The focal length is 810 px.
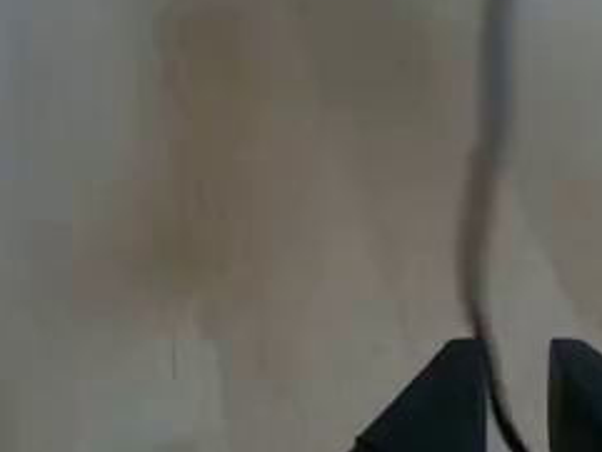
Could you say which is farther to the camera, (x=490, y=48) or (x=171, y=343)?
(x=490, y=48)

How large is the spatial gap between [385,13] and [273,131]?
63mm

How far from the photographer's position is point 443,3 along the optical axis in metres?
0.270

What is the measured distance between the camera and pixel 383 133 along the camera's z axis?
0.771 feet

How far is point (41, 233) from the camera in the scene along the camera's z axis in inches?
8.69

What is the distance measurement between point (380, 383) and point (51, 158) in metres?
0.113

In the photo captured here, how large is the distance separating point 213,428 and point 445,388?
10.7 cm

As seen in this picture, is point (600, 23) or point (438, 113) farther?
point (600, 23)

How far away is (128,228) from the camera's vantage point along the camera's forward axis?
22.0 cm

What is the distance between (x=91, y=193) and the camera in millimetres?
228

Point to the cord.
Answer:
(488, 156)

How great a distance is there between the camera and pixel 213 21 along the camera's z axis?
0.887 ft

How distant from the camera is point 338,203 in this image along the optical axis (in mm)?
220

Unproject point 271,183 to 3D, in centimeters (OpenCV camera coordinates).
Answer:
(-0.7, -1.1, 22.6)

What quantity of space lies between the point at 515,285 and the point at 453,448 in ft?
0.440

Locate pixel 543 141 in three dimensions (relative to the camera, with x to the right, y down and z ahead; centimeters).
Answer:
(7.0, -2.5, 22.9)

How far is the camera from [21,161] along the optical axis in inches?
9.33

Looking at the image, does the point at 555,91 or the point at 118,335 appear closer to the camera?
the point at 118,335
